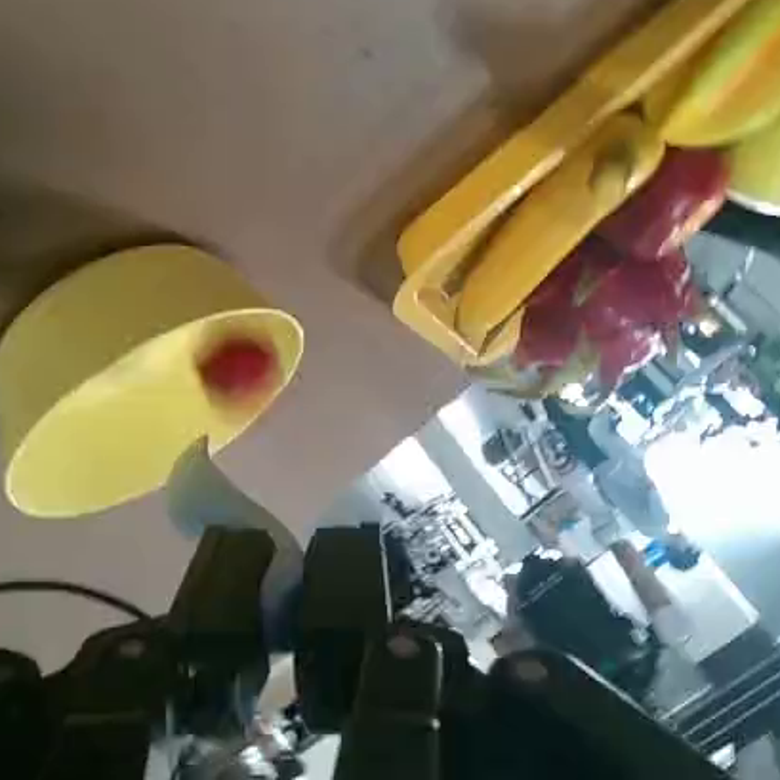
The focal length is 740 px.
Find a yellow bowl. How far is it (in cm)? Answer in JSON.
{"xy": [115, 435], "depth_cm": 31.0}
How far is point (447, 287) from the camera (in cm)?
46.6
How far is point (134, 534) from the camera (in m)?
0.49
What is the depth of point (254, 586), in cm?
12.1
